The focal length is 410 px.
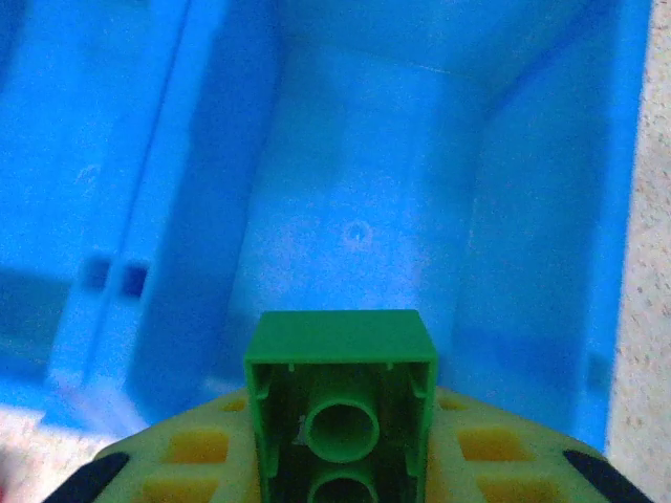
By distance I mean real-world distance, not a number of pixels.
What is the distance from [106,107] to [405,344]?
241 mm

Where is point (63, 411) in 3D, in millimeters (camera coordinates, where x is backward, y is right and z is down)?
(-165, -111, 63)

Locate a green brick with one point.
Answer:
(341, 402)

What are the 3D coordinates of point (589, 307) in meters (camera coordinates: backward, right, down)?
(-0.131, 0.081, 0.017)

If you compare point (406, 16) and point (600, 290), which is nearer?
point (600, 290)

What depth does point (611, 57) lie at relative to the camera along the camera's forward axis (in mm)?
144

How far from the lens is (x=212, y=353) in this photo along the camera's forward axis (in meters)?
0.213

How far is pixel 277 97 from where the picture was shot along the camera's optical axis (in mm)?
240

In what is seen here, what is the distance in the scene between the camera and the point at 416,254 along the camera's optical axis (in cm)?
23.6

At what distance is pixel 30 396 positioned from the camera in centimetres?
16.5

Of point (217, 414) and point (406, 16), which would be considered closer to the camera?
point (217, 414)

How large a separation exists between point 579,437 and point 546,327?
1.58 inches

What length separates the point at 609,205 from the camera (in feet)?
0.433

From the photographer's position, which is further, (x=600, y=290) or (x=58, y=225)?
(x=58, y=225)

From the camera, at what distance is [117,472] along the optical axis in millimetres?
58

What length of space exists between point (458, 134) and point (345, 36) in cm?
8.8

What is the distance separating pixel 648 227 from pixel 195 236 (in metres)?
0.263

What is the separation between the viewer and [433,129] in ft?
0.804
